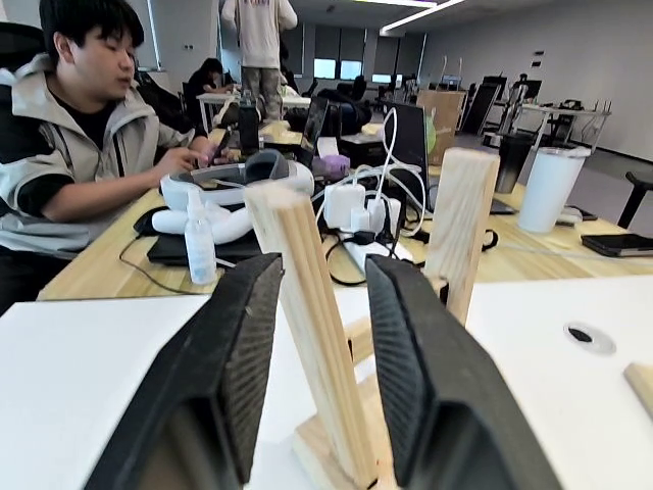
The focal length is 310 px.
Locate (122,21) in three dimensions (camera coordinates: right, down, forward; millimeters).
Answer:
(-475, -544, 721)

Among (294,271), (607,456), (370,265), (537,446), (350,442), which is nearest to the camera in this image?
(537,446)

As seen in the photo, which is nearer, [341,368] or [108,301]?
[341,368]

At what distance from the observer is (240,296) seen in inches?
2.75

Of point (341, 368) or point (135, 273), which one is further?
point (135, 273)

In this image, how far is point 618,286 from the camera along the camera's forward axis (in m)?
0.51

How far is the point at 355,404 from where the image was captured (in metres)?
0.18

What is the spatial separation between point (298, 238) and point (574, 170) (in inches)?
28.88

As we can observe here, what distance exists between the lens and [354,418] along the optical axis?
0.18 metres

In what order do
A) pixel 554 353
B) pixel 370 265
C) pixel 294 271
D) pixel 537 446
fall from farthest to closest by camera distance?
pixel 554 353 → pixel 294 271 → pixel 370 265 → pixel 537 446

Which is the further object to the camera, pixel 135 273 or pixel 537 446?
pixel 135 273

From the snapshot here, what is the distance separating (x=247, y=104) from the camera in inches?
43.04

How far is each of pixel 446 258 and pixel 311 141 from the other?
2.450ft

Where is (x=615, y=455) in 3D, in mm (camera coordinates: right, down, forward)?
(258, 180, 270)

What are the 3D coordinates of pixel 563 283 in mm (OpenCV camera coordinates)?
(399, 51, 516)

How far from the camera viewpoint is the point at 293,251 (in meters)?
0.13

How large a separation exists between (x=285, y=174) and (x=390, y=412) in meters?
0.59

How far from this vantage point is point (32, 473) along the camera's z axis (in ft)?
0.79

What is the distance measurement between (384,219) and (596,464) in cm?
40.1

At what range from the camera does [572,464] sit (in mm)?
263

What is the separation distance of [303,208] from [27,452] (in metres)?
0.33

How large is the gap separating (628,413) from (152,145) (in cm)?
111.2

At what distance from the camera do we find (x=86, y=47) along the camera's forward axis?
0.71 m
